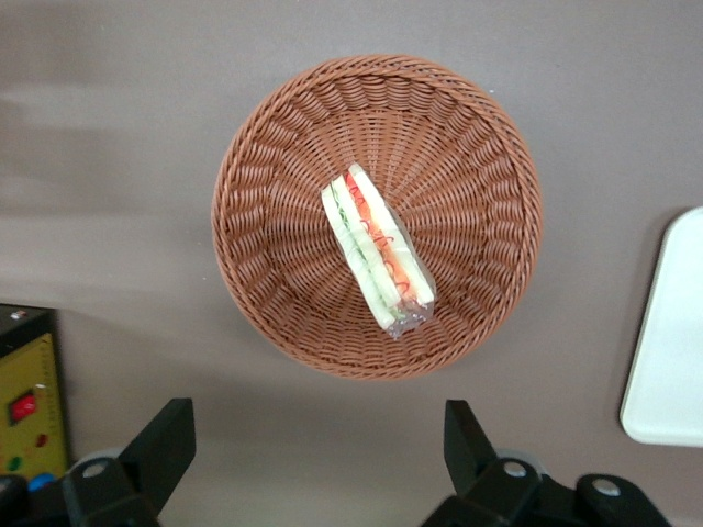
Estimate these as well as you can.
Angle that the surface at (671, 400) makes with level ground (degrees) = 1
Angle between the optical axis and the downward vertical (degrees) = 15
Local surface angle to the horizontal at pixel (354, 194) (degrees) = 45
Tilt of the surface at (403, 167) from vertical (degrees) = 83
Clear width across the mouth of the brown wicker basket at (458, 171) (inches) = 10.7
